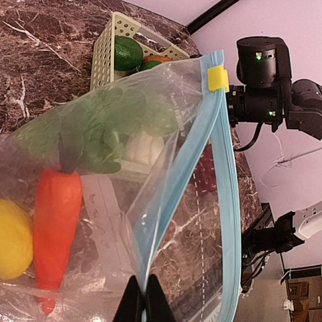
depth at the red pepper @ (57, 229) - 18.3 cm
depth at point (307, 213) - 45.5 cm
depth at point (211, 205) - 50.0 cm
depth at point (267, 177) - 74.9 cm
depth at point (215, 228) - 48.6 cm
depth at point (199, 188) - 48.4 cm
